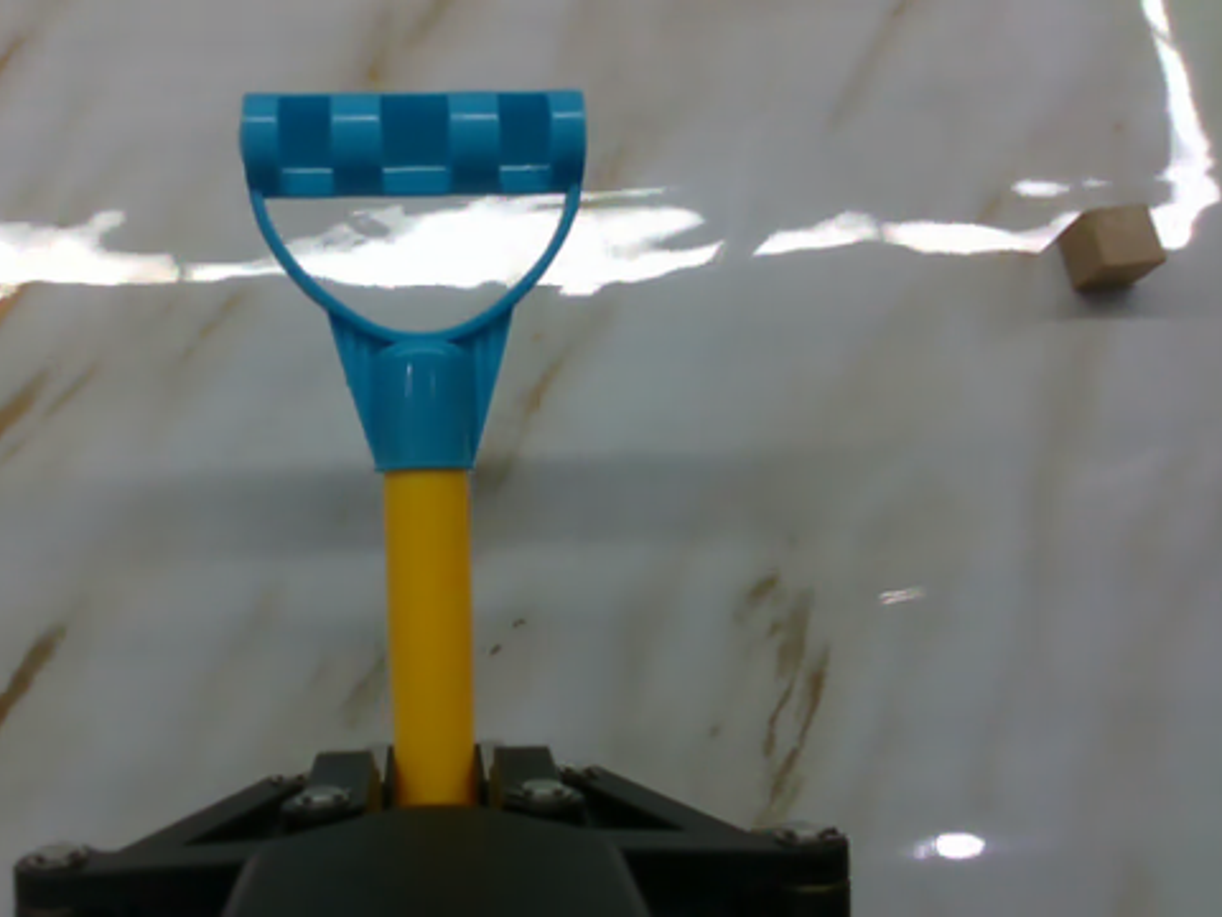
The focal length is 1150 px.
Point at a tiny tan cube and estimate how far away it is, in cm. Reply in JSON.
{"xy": [1111, 243], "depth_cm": 34.7}
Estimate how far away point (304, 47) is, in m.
0.384
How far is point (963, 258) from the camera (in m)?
0.365
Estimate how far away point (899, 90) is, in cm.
38.3
